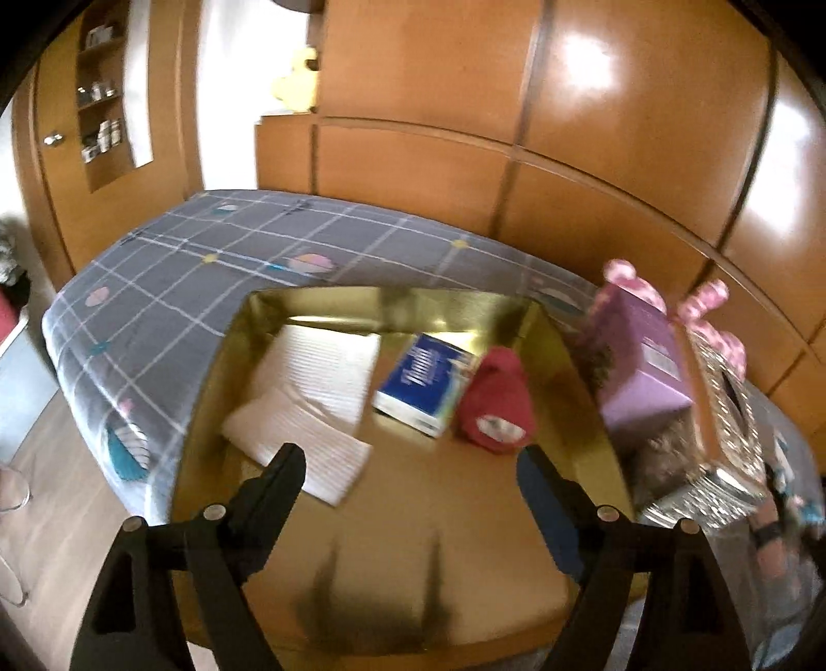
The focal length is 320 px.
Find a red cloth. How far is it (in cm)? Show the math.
Location: (497, 395)
Edge pixels: (469, 383), (534, 418)
Apparent span = sqrt((534 - 469)^2 + (418 - 383)^2) = 74 px
Physical span: about 5.6 cm
Depth = focal length * physical span / apparent span = 320 * 5.6 / 74 = 24.2 cm
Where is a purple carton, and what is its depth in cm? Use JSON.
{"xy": [629, 355], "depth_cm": 18.6}
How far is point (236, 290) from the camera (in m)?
0.337
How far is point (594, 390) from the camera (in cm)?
22.4
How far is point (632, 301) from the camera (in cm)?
22.7
